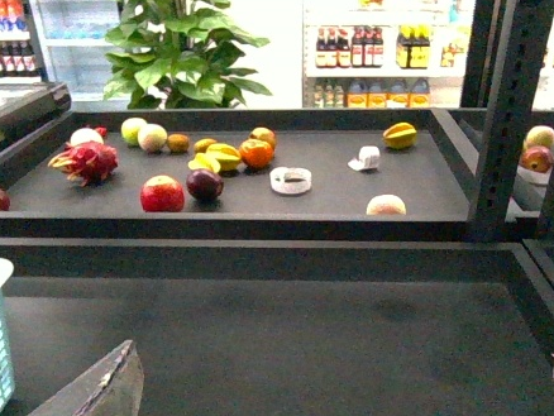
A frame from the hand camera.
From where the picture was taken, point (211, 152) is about 130.3 cm away.
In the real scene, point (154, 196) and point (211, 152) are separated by 28.4 cm, point to point.
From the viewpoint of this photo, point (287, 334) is 75.8 cm away.
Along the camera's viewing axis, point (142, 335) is 76.8 cm out.
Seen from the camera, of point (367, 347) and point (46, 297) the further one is point (46, 297).
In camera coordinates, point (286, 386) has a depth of 66.6 cm.
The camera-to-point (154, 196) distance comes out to 106.0 cm.
